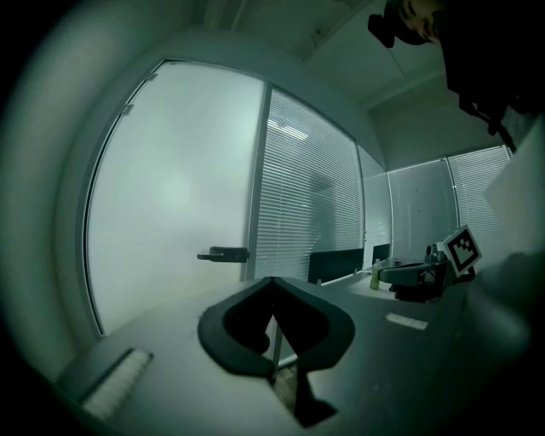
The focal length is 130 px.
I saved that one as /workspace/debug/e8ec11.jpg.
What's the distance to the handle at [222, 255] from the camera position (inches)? Approx. 20.9 inches.
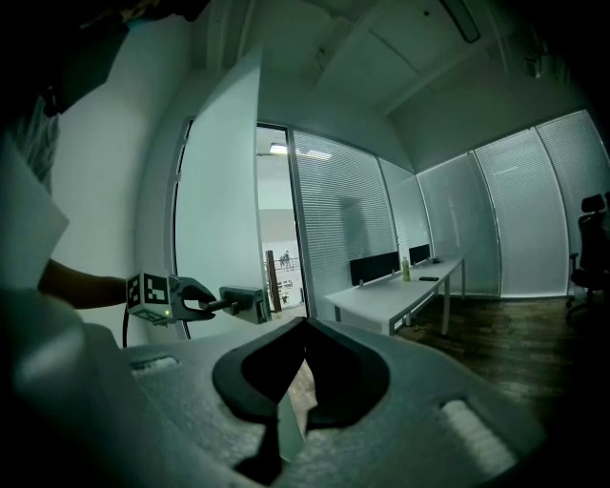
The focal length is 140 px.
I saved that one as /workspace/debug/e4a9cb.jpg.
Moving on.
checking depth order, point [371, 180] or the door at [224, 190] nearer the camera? The door at [224, 190].
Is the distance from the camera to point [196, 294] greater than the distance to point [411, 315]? No.
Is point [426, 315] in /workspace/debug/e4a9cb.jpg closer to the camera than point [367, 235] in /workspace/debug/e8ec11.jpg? No.
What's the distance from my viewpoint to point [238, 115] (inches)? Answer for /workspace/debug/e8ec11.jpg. Approx. 26.8 inches.
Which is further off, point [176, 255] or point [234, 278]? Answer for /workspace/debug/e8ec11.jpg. Point [234, 278].
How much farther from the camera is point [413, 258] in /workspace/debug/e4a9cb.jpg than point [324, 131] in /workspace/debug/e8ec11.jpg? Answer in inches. 23.6 inches.
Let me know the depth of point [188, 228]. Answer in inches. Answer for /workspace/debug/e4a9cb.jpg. Approx. 30.9 inches.
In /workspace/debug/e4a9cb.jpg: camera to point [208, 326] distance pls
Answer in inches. Approx. 30.3 inches.
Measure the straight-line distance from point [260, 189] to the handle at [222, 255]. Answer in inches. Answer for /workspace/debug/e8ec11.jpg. Approx. 15.8 inches.
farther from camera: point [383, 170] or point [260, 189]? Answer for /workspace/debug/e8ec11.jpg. Point [383, 170].
